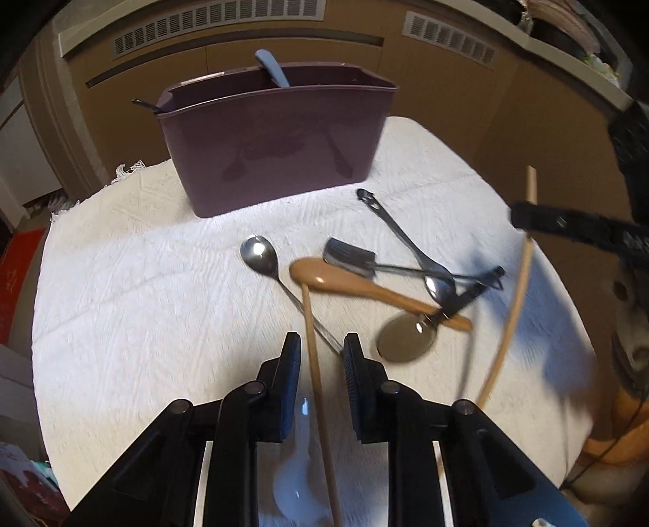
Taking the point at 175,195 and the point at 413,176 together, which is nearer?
the point at 175,195

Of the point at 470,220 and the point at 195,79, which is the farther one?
the point at 470,220

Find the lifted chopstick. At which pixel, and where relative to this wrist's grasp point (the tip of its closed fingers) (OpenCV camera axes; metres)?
(515, 308), offset (0.130, -0.013, 0.000)

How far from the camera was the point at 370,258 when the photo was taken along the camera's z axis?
196mm

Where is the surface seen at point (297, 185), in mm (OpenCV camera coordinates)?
(-23, -82, 215)

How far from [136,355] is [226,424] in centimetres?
13.7

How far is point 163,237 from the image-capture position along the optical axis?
18.8 centimetres

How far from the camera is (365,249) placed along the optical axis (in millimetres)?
199

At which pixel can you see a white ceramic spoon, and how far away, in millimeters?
[296, 487], 110 millimeters

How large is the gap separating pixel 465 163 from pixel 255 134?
0.31 m

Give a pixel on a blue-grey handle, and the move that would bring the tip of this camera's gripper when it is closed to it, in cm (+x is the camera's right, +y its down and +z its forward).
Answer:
(272, 69), offset (-4.4, -21.6, 3.0)

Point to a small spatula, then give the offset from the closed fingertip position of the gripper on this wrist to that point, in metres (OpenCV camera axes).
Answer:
[349,256], offset (0.020, -0.050, 0.060)

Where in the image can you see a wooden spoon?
(345, 284)

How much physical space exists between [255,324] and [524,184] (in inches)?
30.75

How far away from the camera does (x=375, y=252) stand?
7.90 inches

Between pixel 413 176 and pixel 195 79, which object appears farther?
pixel 413 176

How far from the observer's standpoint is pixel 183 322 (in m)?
0.15

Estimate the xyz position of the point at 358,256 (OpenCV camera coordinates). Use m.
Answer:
(0.028, -0.015, 0.193)

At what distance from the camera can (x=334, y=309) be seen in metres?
0.17

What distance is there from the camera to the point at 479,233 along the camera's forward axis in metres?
0.23

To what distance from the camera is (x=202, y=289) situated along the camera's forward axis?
16.9cm

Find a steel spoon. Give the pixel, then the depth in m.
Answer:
[260,253], 0.185 m

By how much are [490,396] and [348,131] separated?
9.59 inches
